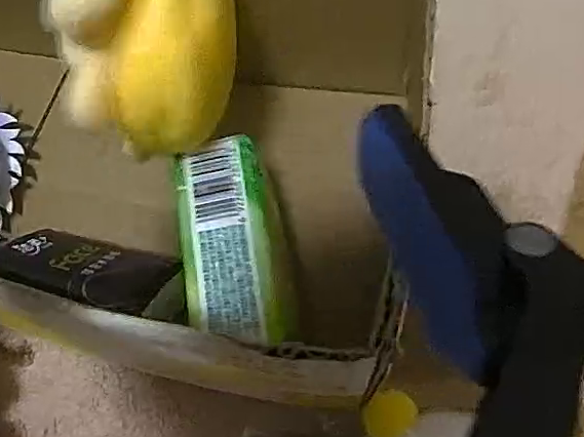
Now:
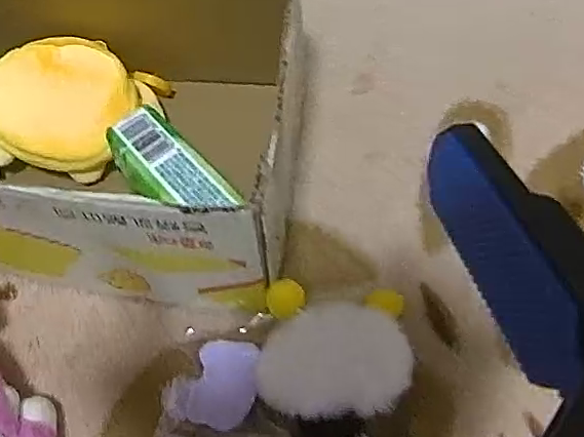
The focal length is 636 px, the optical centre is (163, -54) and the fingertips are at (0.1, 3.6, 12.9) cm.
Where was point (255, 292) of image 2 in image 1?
[349, 401]
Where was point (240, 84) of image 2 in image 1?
[356, 92]
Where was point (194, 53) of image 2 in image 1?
[291, 48]
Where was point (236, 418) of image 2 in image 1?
out of view
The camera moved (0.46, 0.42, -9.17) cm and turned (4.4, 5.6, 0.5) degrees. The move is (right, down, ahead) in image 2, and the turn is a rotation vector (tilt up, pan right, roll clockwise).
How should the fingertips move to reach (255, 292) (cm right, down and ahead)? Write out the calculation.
Match in image 1: (349, 401)
Lens distortion: too large to triangulate
Depth by eye ≈ 23.5 cm
Right of the camera ≈ 3.8 cm
Down from the camera ≈ 14.5 cm
Offset = (right, down, depth) - fingertips = (3.8, 14.5, 23.5) - (0.1, 3.6, 12.9) = (3.7, 10.9, 10.6) cm
Is that point where the fingertips would close? no
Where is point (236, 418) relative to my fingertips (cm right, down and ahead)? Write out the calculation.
Match in image 1: out of view, so can't triangulate
Depth by eye ≈ 20.9 cm
Right of the camera ≈ 3.1 cm
Down from the camera ≈ 19.6 cm
Offset = (right, down, depth) - fingertips = (3.1, 19.6, 20.9) - (0.1, 3.6, 12.9) = (3.0, 16.0, 8.0) cm
Is that point where the fingertips would close? no
